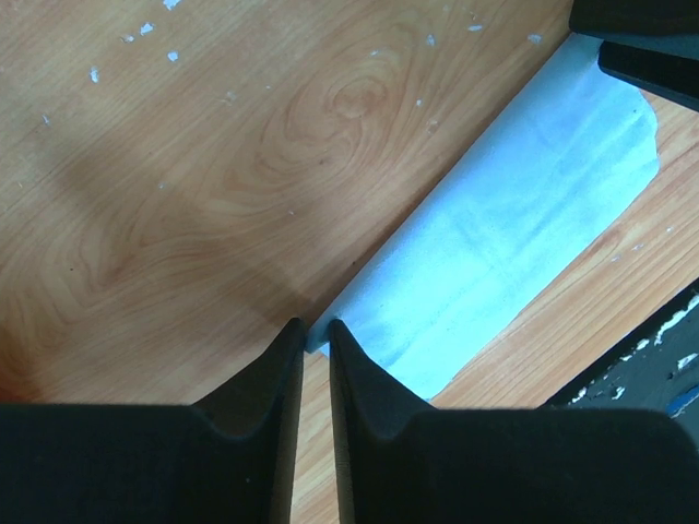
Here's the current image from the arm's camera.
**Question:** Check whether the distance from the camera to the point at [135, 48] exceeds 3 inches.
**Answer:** Yes

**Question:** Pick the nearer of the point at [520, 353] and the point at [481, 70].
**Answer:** The point at [481, 70]

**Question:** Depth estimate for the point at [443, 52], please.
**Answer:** 5.2 inches

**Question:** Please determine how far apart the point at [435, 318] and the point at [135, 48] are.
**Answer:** 4.9 inches

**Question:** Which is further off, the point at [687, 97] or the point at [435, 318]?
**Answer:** The point at [435, 318]

